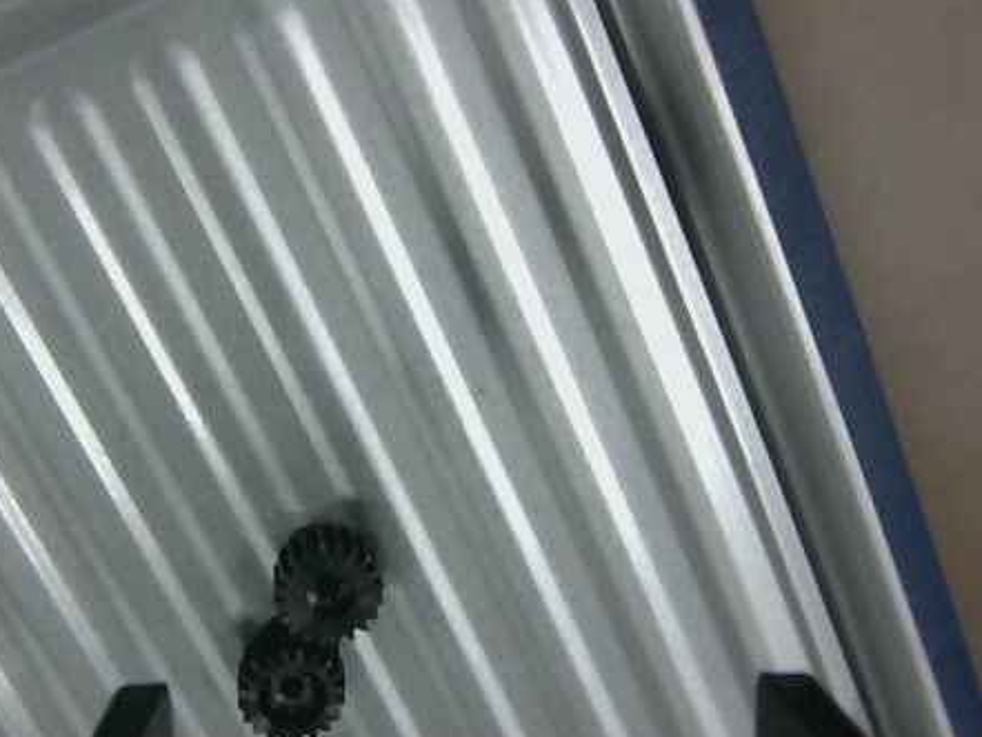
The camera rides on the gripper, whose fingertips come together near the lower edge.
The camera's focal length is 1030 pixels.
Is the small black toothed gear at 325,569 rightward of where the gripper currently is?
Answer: no
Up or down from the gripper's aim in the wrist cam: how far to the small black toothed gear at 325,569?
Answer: up by 0.9 centimetres
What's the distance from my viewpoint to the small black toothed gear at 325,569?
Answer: 20.0 centimetres
